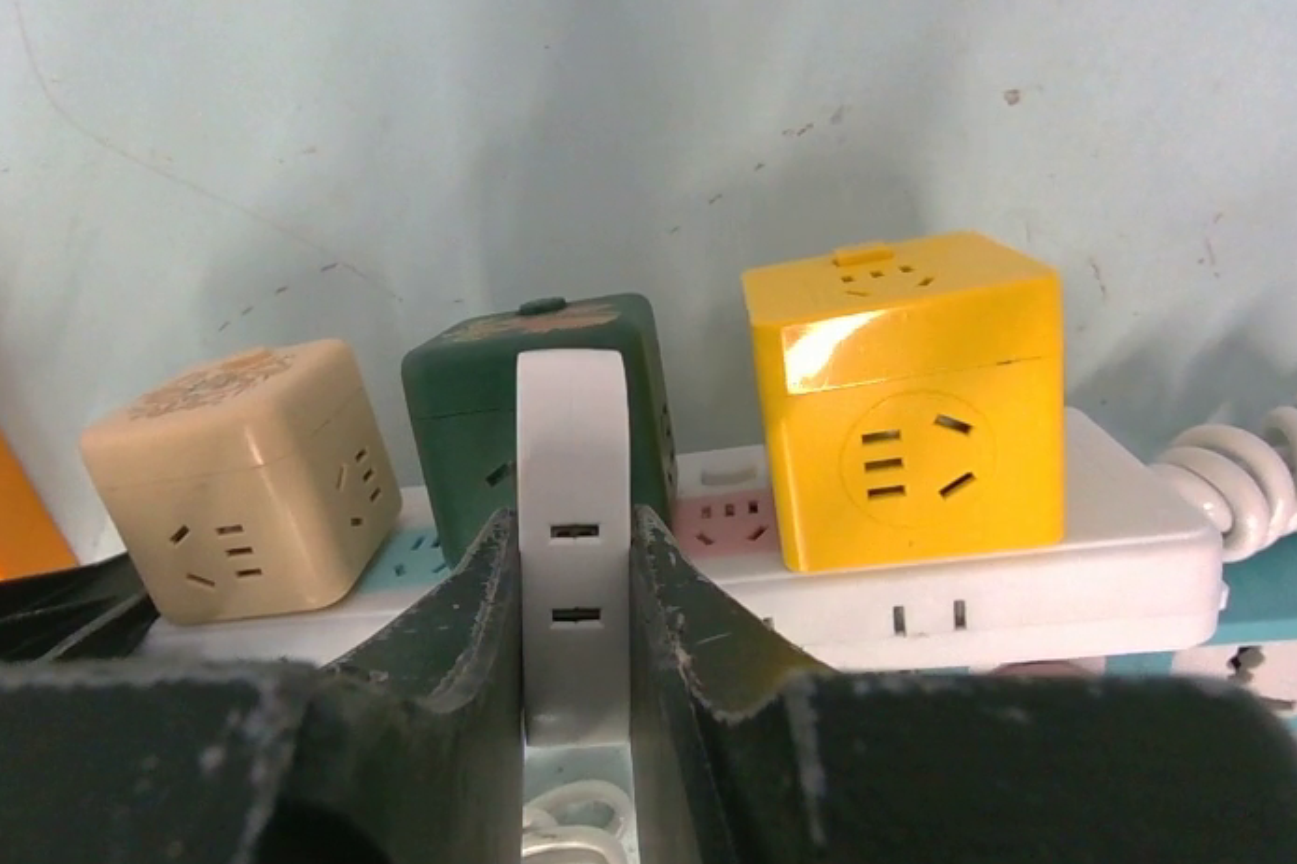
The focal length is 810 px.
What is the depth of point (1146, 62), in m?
0.22
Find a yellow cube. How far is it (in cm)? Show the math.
Position in the image: (907, 331)
Endpoints: (763, 417), (1061, 381)
Apparent size = sqrt((1061 - 763)**2 + (417 - 381)**2) = 300 px
Real size ~ 5.7 cm
Distance = focal length * real size / apparent size = 810 * 5.7 / 300 = 15.4 cm
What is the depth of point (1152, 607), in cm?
17.1
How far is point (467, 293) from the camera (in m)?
0.26
